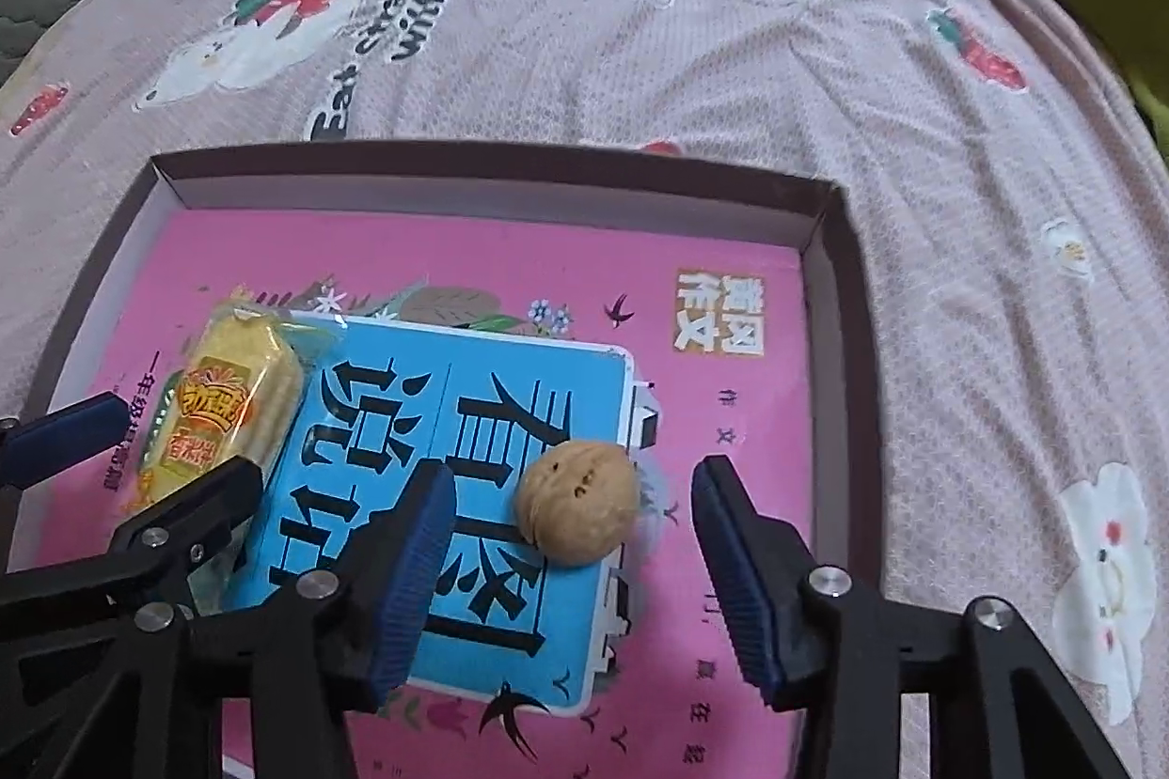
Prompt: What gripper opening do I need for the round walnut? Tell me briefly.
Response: I'd estimate 3.2 centimeters.

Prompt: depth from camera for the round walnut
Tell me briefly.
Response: Roughly 14.0 centimeters.

